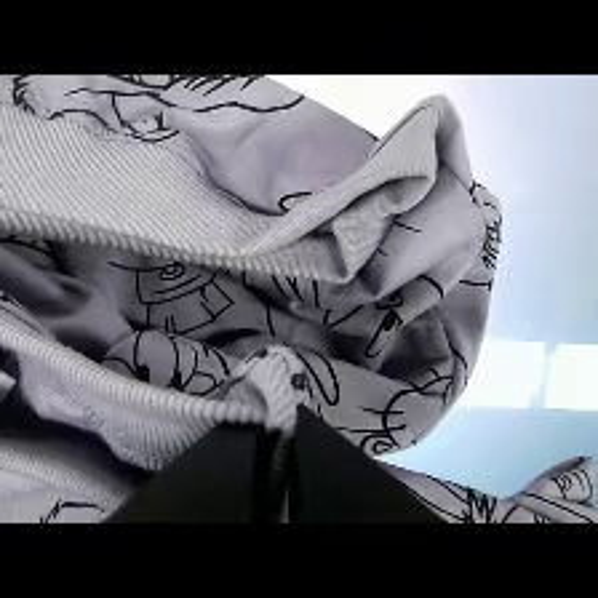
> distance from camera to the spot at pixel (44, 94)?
30.3 cm from the camera.
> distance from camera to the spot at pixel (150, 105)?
31.9 cm from the camera.
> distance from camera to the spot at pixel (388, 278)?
31.3 cm from the camera.
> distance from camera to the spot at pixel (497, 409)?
37.3 cm from the camera.
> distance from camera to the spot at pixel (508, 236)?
36.2 cm from the camera.
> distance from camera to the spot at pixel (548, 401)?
37.7 cm from the camera.
